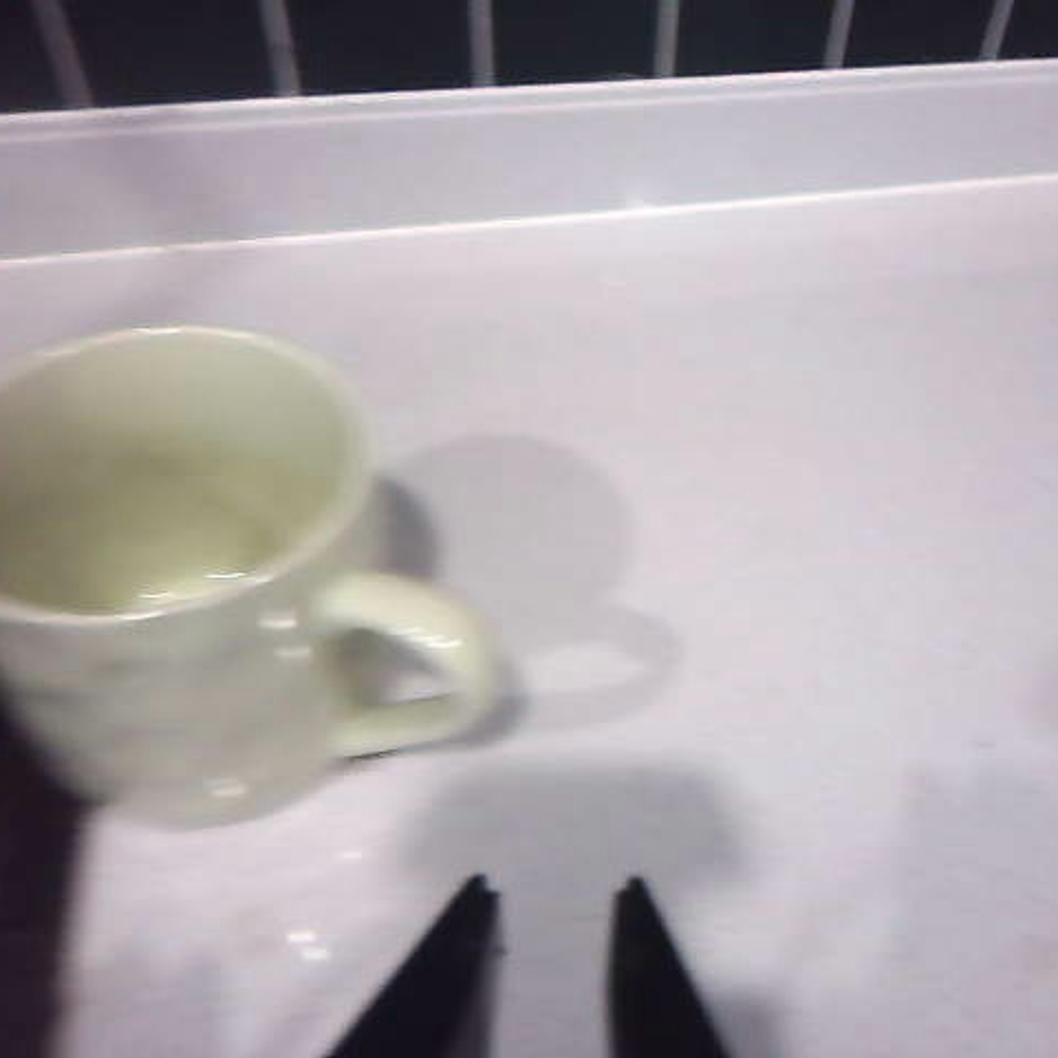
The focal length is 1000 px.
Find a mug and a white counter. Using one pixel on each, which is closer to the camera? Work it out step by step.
Mug: at (157, 569), depth ≈ 28.6 cm
White counter: at (973, 505), depth ≈ 34.9 cm
Depths: 28.6 < 34.9
Closer to the camera: mug
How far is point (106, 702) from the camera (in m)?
0.203
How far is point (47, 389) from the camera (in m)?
0.231
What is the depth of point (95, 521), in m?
0.257
